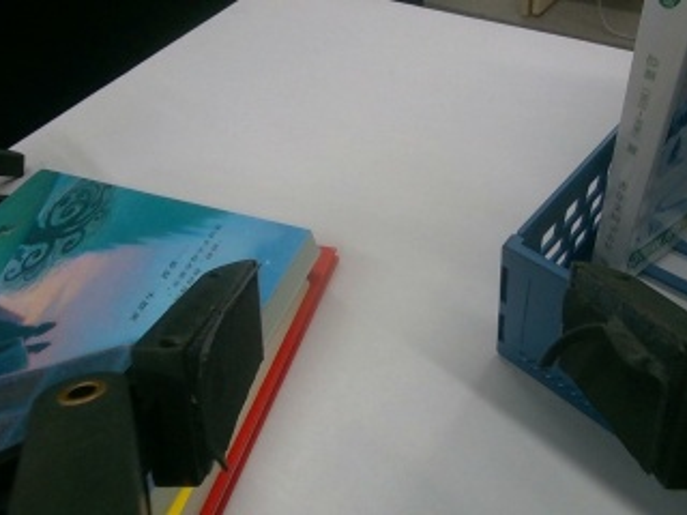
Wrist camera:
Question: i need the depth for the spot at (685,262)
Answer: approximately 23.4 cm

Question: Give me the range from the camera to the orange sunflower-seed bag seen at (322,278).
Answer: not in the image

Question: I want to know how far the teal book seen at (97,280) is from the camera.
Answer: approximately 26.9 cm

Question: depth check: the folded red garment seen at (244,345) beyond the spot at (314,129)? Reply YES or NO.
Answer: can't see any folded red garment

